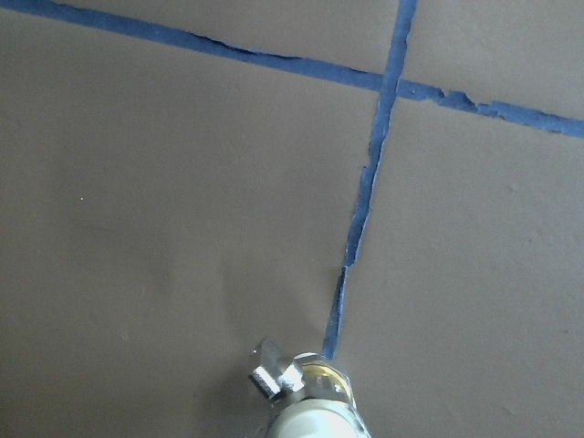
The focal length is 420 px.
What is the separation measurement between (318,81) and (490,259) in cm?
14.2

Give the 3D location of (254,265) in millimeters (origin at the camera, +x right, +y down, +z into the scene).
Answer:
(-22, 25, 242)

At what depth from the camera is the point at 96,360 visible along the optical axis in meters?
0.24

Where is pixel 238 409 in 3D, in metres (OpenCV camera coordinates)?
(-0.031, 0.107, 0.241)

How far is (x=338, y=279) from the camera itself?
0.24 m

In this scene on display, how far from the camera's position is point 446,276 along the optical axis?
243 millimetres

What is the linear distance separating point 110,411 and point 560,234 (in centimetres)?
27.6

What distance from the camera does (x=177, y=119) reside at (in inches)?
9.54

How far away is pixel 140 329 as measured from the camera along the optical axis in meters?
0.24

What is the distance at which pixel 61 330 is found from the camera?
240mm

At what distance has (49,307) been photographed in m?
0.24

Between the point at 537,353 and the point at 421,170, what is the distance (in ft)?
0.41

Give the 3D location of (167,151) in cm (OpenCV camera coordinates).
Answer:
(-7.1, -4.0, 24.2)

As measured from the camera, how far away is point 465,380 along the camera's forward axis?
24.3cm

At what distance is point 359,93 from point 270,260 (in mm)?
108

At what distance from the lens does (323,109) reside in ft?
0.80

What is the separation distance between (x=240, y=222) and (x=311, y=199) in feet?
0.14

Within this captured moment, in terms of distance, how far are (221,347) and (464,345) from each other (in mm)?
139
